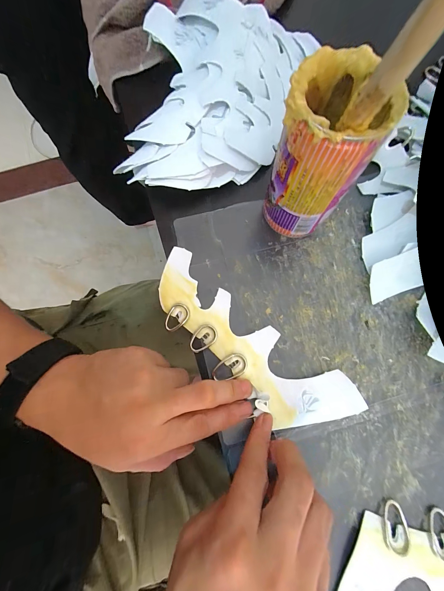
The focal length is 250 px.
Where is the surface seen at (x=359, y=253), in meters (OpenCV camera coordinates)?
(0.140, -0.042, 0.250)

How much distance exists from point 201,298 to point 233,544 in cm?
16.9

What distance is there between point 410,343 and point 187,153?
0.918 ft

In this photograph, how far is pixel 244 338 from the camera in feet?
0.742

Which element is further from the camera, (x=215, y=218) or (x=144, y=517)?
(x=144, y=517)

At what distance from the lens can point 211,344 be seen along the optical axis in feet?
0.742

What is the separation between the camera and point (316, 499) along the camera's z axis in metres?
0.161

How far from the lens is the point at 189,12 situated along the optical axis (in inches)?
10.69

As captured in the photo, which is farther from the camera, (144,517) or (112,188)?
(112,188)

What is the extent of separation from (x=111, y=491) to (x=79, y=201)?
1.122 m

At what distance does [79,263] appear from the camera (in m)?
1.049

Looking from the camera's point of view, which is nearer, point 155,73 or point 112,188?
point 155,73

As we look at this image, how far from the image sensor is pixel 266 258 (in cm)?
25.1

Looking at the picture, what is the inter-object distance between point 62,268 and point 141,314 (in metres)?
0.883

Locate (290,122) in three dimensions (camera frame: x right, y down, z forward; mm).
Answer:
(43, -110, 156)

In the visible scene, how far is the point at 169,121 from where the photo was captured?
9.76 inches

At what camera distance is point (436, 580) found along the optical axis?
0.609 ft

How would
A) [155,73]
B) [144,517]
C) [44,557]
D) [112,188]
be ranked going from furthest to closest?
[112,188]
[144,517]
[155,73]
[44,557]

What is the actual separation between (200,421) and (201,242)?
16.5cm

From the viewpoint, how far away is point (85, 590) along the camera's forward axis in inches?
10.45

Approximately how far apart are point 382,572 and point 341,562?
30mm

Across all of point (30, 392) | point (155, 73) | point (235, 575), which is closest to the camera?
point (235, 575)

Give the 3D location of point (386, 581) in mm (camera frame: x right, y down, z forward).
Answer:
(123, 214, 184)
